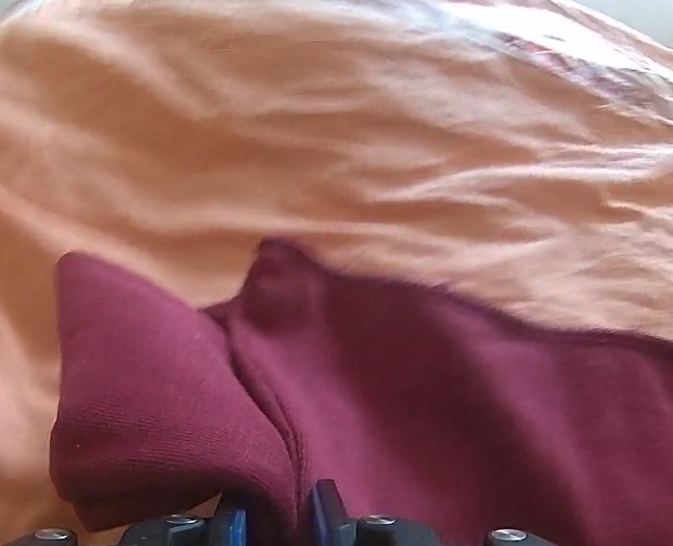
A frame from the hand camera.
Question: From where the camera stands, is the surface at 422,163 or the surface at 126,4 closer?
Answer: the surface at 422,163

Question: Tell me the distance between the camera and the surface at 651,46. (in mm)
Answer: 1172 mm

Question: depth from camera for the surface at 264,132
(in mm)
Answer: 407 mm

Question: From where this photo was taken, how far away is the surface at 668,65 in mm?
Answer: 1104 mm

